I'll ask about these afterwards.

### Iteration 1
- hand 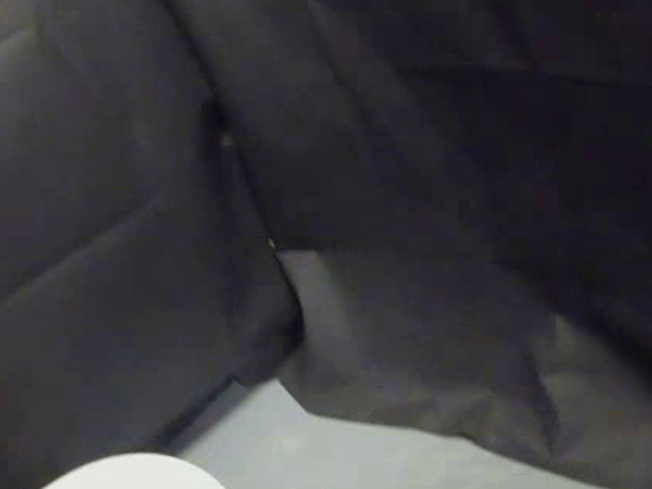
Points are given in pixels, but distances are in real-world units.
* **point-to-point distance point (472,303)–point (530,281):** 12.3 cm
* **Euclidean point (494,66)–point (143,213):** 59.4 cm
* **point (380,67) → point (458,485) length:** 71.8 cm
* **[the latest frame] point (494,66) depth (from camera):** 55.2 cm

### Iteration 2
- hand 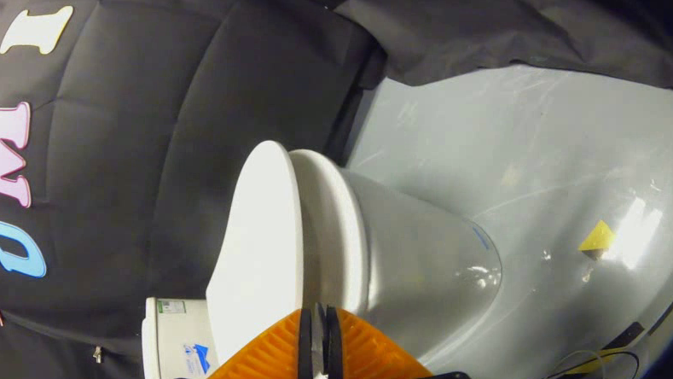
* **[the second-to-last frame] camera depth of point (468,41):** 55.1 cm
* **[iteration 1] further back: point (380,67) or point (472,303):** point (472,303)

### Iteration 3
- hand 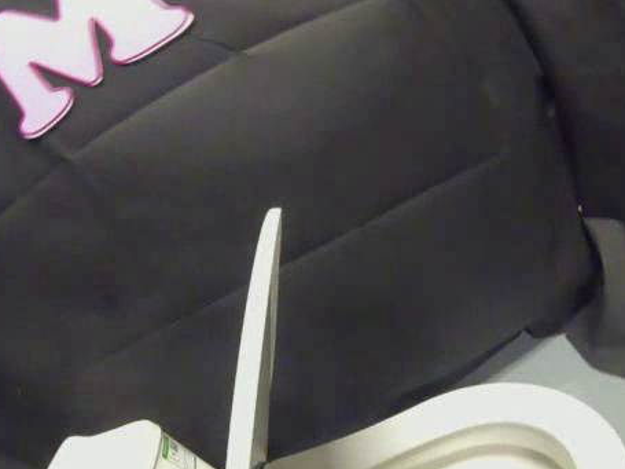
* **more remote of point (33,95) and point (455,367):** point (455,367)
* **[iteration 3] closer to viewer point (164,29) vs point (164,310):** point (164,29)
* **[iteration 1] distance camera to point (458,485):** 73.5 cm
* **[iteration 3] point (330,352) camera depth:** 82.4 cm
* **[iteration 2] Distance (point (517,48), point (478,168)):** 33.1 cm
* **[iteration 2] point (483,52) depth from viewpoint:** 52.3 cm
